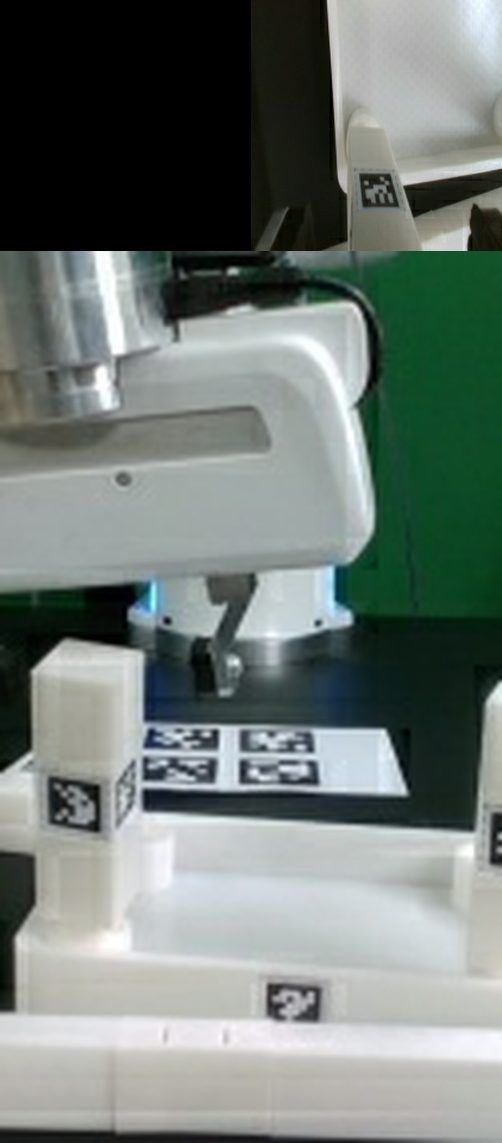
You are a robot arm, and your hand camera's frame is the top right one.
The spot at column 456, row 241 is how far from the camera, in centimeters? 19.2 centimeters
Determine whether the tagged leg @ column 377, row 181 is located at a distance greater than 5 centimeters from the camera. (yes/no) yes
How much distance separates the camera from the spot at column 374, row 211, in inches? 3.8 inches
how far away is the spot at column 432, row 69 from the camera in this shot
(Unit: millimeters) 198 millimeters
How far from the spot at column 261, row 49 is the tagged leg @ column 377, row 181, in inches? 5.6 inches
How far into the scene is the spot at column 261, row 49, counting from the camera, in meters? 0.180 meters
